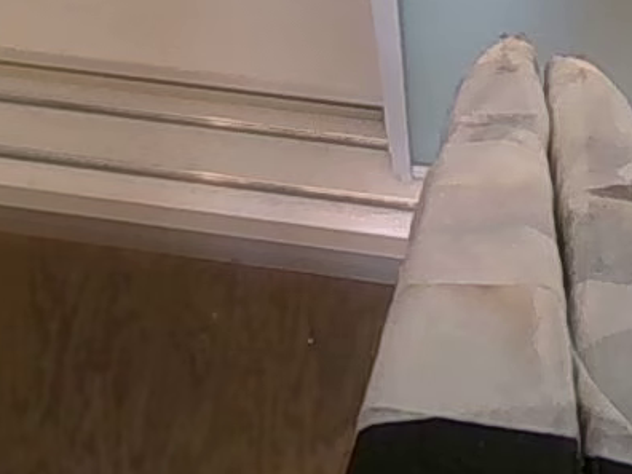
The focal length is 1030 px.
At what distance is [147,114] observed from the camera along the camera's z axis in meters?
0.72

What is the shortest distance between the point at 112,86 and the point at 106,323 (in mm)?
166

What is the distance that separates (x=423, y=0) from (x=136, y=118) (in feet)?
0.98

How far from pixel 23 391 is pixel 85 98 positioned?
0.676 ft

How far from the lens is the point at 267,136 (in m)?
0.71

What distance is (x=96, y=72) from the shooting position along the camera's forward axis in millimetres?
737

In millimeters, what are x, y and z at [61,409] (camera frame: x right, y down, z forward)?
(-170, 115, 735)

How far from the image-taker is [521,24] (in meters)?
0.48

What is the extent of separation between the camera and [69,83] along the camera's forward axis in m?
0.74

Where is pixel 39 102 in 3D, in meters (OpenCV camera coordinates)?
(-0.191, -0.096, 0.736)

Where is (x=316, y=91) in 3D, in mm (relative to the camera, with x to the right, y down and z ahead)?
(2, -102, 712)

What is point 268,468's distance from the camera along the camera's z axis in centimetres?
70.7

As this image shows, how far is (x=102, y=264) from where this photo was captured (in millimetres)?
768

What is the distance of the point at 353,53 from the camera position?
0.72 meters

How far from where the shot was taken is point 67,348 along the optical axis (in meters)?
0.75
